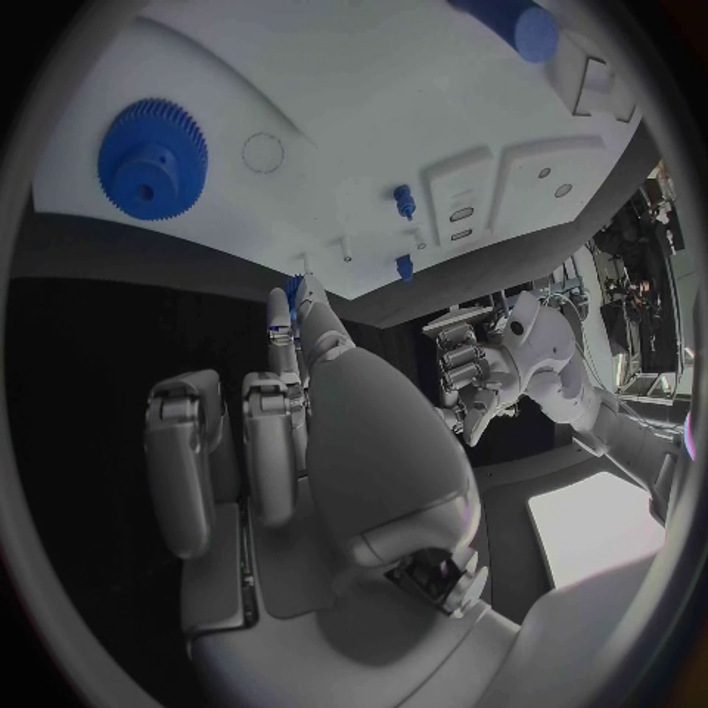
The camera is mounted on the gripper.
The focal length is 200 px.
(1) Quick check: how far is the point at (512, 483) from the point at (443, 148)?
A. 311.7 centimetres
B. 208.9 centimetres
Solution: A
(2) From where the camera sits, does the point at (443, 148) lie nearer than the point at (480, 545)?
A. Yes
B. No
Solution: A
(3) Distance of the point at (512, 483) from the lens?
A. 52.2 centimetres
B. 98.9 centimetres
C. 187.3 centimetres
Solution: C
(4) which one closer to camera, the point at (429, 185) or the point at (447, 282)?
A. the point at (447, 282)
B. the point at (429, 185)
Solution: B
(5) How far does the camera sit from the point at (465, 278)?
A. 35.9 centimetres
B. 323.3 centimetres
C. 74.7 centimetres
D. 155.4 centimetres
Solution: A
(6) distance from camera to the point at (368, 300)?
A. 392.5 centimetres
B. 38.3 centimetres
C. 180.7 centimetres
D. 83.2 centimetres
Solution: B
